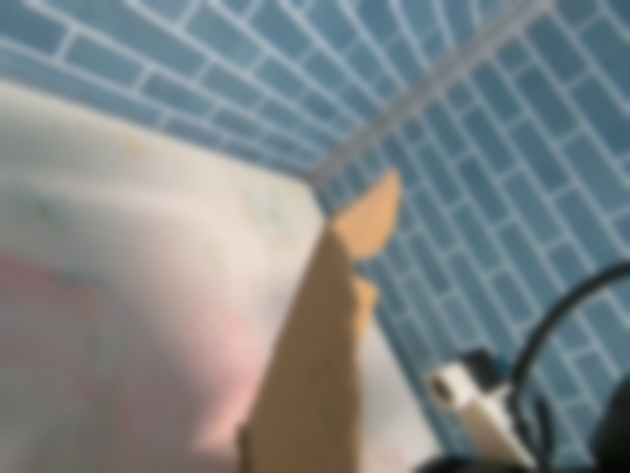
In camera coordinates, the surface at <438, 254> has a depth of 0.790 meters.
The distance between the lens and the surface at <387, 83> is 0.746 meters.
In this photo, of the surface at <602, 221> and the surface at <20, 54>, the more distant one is the surface at <602, 221>.
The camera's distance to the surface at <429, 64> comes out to 0.772 meters.
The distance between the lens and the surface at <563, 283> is 0.719 meters.
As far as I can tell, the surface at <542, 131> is 0.747 meters from the camera.
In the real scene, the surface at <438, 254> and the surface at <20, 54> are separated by 0.698 meters, point to point.
